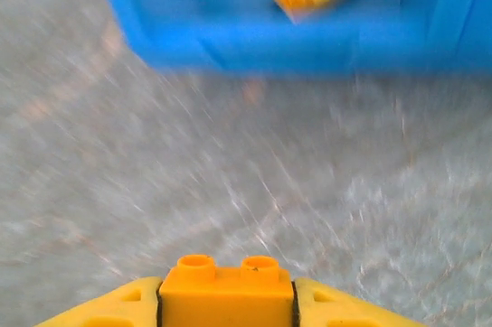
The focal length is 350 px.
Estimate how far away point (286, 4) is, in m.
0.199
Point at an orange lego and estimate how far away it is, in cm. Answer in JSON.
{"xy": [226, 326], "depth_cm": 7.7}
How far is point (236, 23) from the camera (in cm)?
16.8
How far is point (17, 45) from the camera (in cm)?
27.4
